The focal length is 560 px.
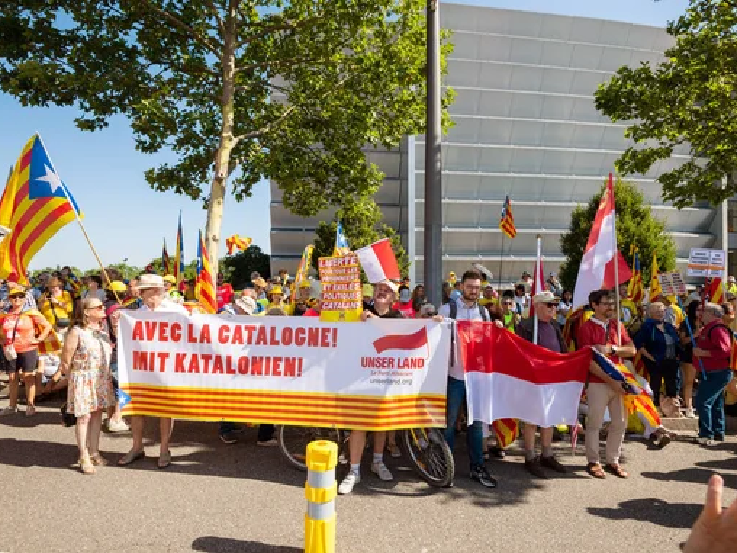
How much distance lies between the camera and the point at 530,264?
3889 cm

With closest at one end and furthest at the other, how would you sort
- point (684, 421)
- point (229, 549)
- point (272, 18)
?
point (229, 549)
point (684, 421)
point (272, 18)

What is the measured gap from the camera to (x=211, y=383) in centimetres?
608

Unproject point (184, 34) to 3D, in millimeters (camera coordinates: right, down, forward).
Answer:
(-3977, -5258, 12142)

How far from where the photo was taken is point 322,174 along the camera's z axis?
13.5 metres

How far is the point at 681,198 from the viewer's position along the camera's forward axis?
42.2 feet

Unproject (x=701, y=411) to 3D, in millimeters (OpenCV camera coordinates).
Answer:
(4390, 1778, 7228)

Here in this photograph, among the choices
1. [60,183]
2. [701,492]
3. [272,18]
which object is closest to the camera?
[701,492]

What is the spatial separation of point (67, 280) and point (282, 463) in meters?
9.80

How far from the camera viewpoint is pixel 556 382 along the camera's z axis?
607 centimetres

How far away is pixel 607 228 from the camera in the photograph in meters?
6.52

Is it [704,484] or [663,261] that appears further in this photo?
[663,261]

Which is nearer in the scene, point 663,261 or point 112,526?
point 112,526

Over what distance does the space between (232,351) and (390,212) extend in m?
32.4

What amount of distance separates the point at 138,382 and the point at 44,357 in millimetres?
3492

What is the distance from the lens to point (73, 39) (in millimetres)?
11143

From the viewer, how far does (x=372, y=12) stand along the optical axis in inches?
452

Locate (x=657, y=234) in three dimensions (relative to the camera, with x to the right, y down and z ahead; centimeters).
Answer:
(1691, -246, 3208)

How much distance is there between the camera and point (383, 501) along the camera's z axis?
206 inches

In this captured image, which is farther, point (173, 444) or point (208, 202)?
point (208, 202)

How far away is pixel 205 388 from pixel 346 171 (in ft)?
27.9

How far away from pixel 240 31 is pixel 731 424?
11997mm

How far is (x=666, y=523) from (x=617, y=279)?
2.59m
